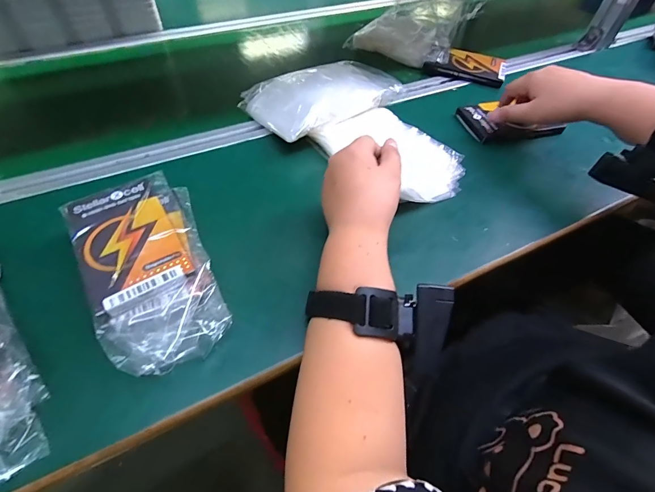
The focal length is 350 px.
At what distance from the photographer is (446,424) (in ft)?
1.050

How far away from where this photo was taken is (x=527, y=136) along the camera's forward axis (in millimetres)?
498

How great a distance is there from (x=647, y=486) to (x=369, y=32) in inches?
26.75

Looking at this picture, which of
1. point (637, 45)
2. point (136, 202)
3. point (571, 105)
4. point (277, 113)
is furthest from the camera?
point (637, 45)

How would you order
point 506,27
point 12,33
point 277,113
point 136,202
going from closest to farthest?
1. point 136,202
2. point 277,113
3. point 12,33
4. point 506,27

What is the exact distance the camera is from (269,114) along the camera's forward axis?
47.6cm

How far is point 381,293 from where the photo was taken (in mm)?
260

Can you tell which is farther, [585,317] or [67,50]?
[585,317]

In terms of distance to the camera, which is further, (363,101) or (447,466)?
(363,101)

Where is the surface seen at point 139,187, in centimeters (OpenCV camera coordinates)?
(-18.5, -5.7, 34.6)

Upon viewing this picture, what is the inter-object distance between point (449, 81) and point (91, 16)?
63.1cm

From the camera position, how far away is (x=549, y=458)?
0.578ft

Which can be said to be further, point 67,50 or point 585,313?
point 585,313

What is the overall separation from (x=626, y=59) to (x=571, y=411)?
798mm

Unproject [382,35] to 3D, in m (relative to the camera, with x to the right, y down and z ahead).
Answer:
(0.096, -0.369, 0.621)

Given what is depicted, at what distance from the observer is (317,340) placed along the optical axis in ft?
0.897

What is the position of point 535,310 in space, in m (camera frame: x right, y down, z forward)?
(0.310, 0.096, 0.527)

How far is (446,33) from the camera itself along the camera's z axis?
66.6 centimetres

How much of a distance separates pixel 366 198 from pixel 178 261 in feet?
0.544

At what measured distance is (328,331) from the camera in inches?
10.88

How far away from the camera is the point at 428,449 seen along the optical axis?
29.9 centimetres

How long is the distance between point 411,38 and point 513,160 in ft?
1.062

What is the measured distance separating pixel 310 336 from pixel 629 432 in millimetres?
191
